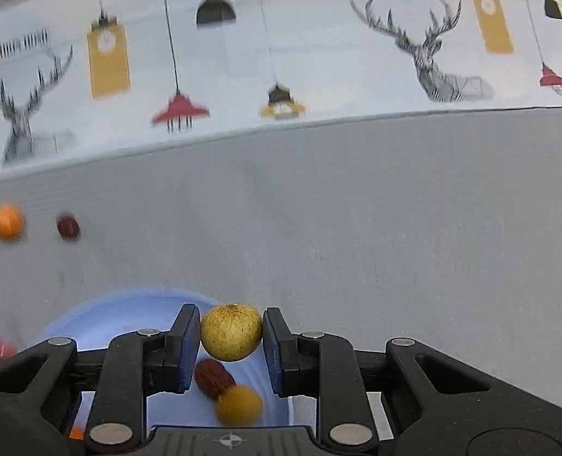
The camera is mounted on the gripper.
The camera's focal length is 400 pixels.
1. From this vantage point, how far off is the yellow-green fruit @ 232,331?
approximately 13.3 centimetres
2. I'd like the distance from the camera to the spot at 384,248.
approximately 34.3 centimetres
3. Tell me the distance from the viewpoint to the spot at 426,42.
approximately 54.9 centimetres
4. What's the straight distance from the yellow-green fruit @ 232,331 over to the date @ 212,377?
approximately 13.4 centimetres
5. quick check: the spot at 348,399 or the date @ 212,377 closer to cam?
the spot at 348,399
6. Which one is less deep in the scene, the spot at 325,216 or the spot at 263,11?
the spot at 325,216
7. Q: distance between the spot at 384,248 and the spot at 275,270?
approximately 9.6 centimetres
